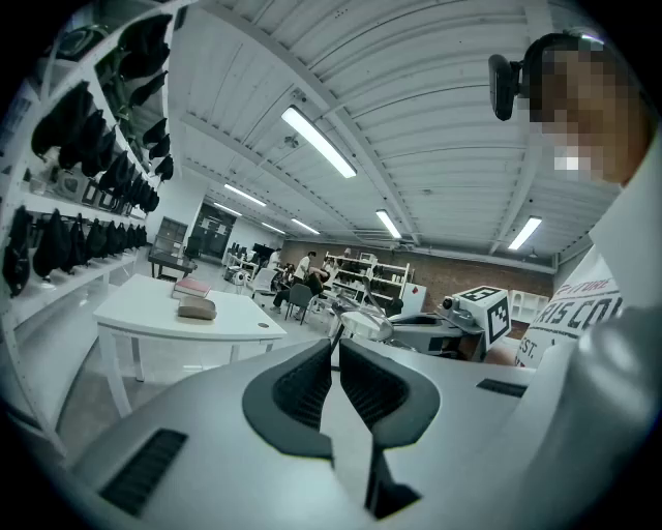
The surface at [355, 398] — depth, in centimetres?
7.7
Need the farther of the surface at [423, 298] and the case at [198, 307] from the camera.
surface at [423, 298]
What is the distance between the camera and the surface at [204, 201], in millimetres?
4094
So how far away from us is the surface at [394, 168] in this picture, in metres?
2.029
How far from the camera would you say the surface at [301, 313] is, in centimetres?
347.4
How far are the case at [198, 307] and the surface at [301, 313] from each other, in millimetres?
3113
